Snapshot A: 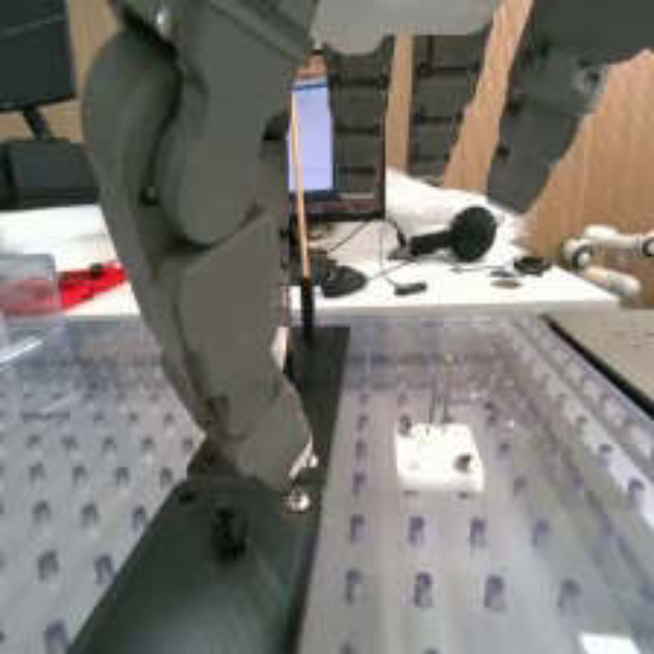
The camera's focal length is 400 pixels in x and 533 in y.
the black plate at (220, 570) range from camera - 14 cm
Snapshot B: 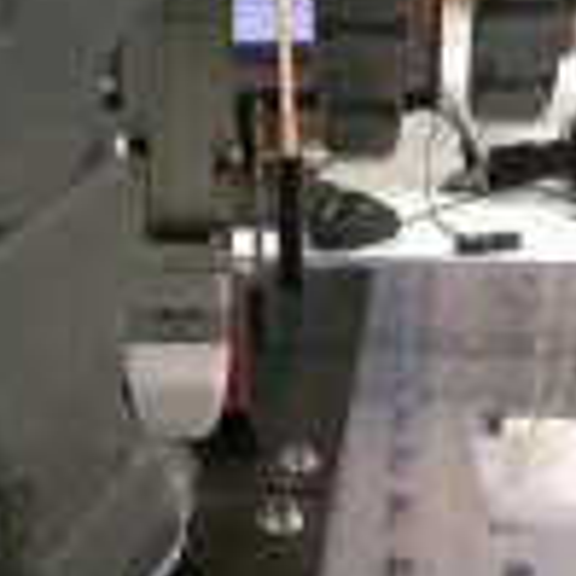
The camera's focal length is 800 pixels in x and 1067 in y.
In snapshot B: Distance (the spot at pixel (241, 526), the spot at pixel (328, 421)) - 5 cm
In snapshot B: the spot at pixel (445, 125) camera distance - 118 cm
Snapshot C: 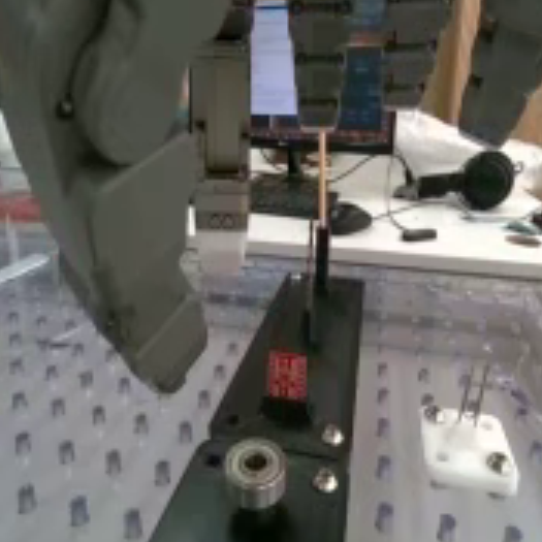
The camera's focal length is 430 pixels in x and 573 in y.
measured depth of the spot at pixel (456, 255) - 65 cm
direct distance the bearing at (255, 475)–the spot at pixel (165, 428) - 8 cm
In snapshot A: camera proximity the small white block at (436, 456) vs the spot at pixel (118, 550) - the spot at pixel (118, 550)
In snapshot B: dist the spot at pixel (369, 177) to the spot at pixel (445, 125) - 15 cm
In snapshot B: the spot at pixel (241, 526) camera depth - 16 cm
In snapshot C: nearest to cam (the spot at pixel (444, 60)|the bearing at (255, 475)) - the bearing at (255, 475)
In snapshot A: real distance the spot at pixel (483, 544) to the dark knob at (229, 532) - 10 cm
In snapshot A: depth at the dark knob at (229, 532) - 14 cm
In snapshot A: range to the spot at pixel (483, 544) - 15 cm
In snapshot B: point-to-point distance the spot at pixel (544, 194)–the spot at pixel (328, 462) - 85 cm
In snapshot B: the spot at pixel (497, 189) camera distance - 100 cm
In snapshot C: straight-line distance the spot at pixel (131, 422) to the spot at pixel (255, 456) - 9 cm
